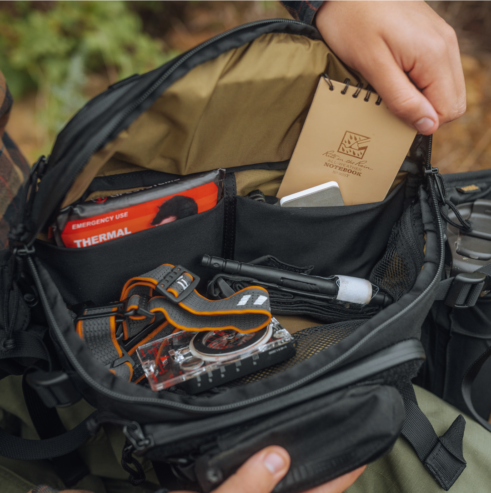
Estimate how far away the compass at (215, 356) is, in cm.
57.2
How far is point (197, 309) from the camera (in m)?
0.578
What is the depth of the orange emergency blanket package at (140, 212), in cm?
58.3
